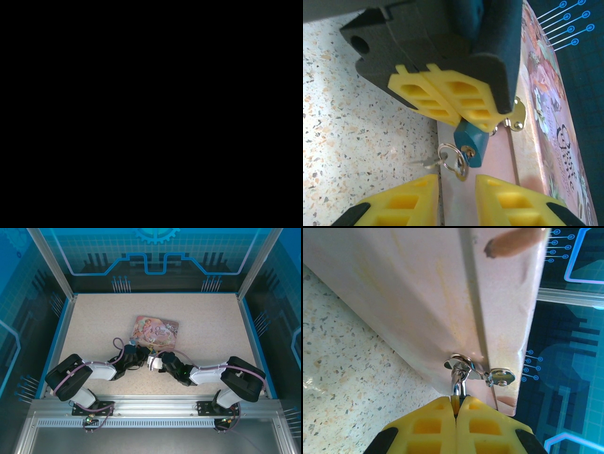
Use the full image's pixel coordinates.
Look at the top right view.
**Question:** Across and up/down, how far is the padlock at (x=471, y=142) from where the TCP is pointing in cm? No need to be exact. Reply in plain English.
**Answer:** In its own frame, the gripper should go toward the padlock at (x=471, y=142) by 1 cm to the right and 2 cm up.

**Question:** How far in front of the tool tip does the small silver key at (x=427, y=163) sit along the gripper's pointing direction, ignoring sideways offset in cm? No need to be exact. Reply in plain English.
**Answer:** Depth-wise, along the approach, the small silver key at (x=427, y=163) lies in front of the fingers by 6 cm.

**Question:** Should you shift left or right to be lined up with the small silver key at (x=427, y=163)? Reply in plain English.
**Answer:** To reach the small silver key at (x=427, y=163), the hand has to go left.

